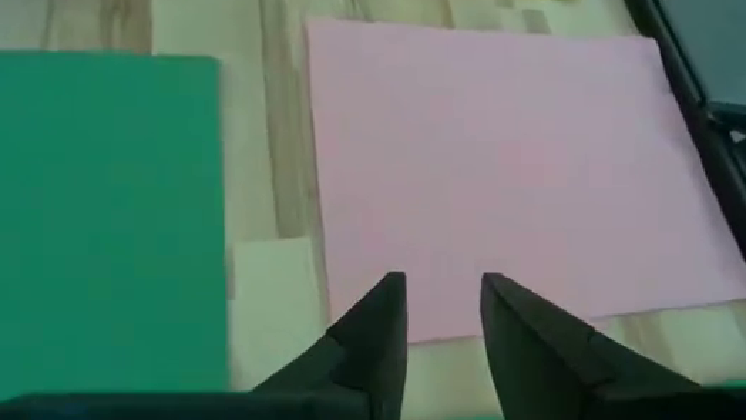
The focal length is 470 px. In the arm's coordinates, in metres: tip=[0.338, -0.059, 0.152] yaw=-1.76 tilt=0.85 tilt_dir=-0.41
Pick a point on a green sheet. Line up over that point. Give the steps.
Green sheet: pixel (88, 305)
Spot straight below the gripper: (354, 381)
Offset right in the picture ≈ -0.133 m
Offset up in the picture ≈ 0.031 m
Picture right, in the arm's axes = (cos(yaw), sin(yaw)) = (cos(-1.76), sin(-1.76)) = (-0.188, -0.982)
Picture up, in the arm's axes = (-sin(yaw), cos(yaw)) = (0.982, -0.188)
Move = offset right · picture right + offset up · picture up = -0.133 · (-0.188, -0.982) + 0.031 · (0.982, -0.188) = (0.055, 0.125) m
Goal = tip + move = (0.338, -0.059) + (0.055, 0.125) = (0.393, 0.066) m
Distance to move = √(0.055² + 0.125²) = 0.137 m
Lined up to begin with (within 0.02 m)? 0.137 ≥ 0.02, so no
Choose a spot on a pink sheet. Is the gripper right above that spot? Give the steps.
Pink sheet: pixel (510, 165)
Spot straight below the gripper: (354, 381)
Offset right in the picture ≈ 0.101 m
Offset up in the picture ≈ 0.146 m
Picture right, in the arm's axes = (cos(yaw), sin(yaw)) = (cos(-1.76), sin(-1.76)) = (-0.188, -0.982)
Picture up, in the arm's axes = (-sin(yaw), cos(yaw)) = (0.982, -0.188)
Move = offset right · picture right + offset up · picture up = 0.101 · (-0.188, -0.982) + 0.146 · (0.982, -0.188) = (0.124, -0.127) m
Goal = tip + move = (0.338, -0.059) + (0.124, -0.127) = (0.462, -0.186) m
Distance to move = √(0.124² + (-0.127)²) = 0.177 m
Lined up (within 0.02 m)? 0.177 ≥ 0.02, so no
